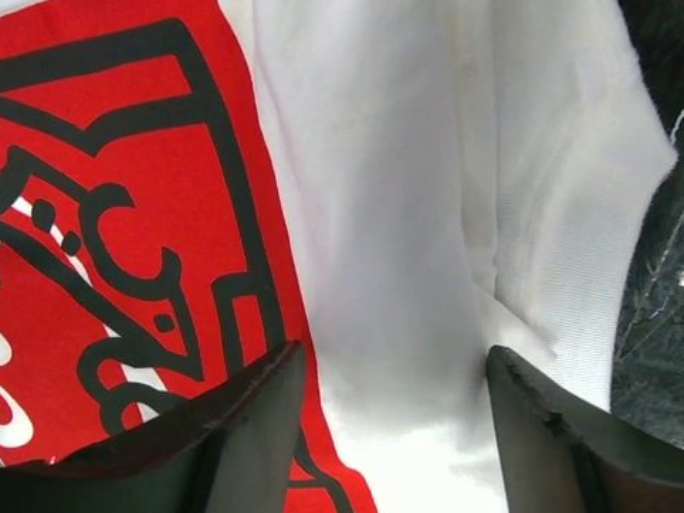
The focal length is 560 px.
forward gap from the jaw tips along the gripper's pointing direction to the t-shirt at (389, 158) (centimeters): 3.2
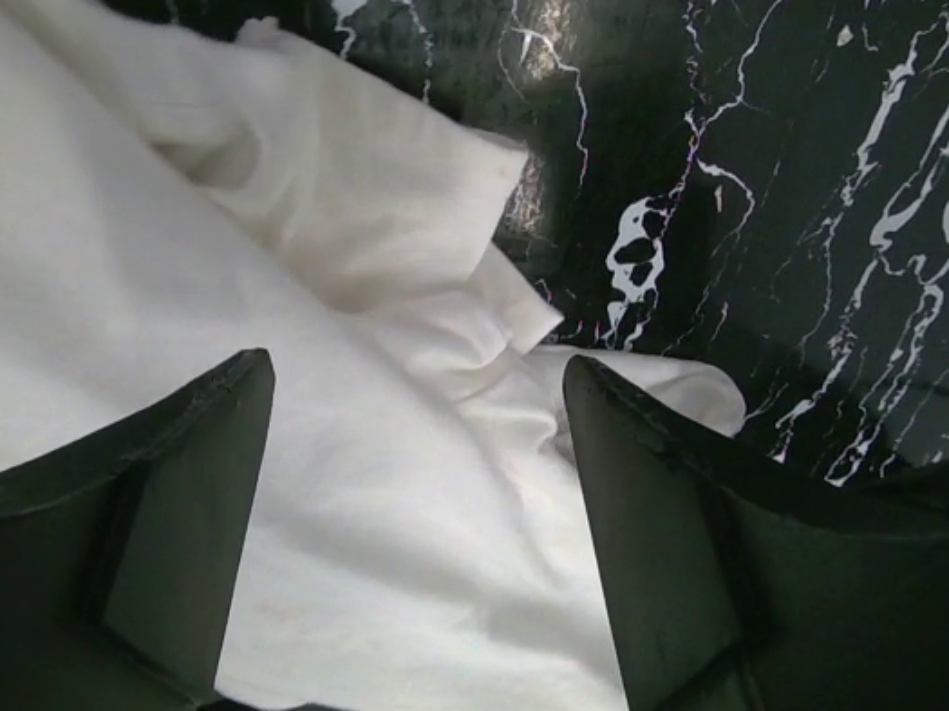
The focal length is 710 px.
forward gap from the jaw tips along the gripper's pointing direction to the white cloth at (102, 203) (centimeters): 3.4
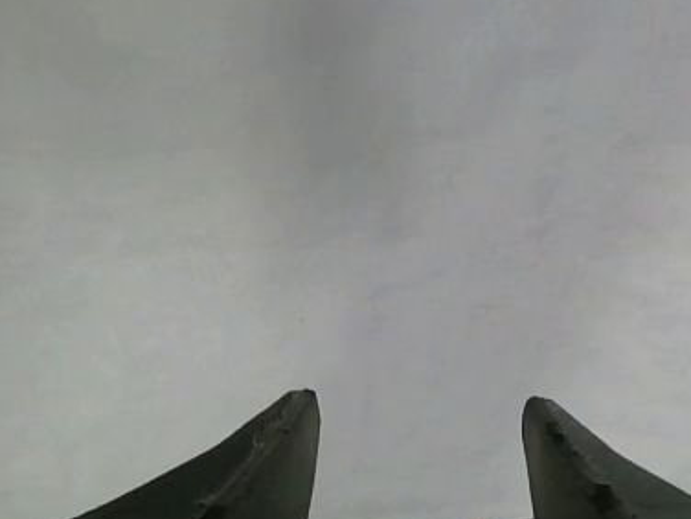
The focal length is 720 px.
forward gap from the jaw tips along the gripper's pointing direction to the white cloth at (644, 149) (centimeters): 9.8
